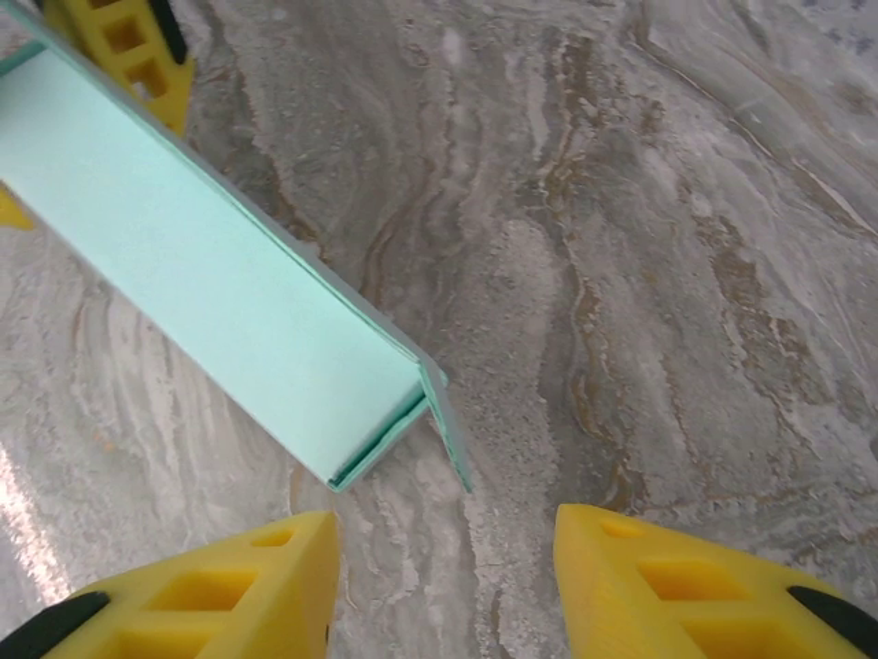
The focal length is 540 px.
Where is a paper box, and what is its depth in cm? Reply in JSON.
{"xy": [207, 262], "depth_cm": 13.5}
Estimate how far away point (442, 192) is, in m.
0.306
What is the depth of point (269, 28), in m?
0.340
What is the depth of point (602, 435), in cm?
26.2
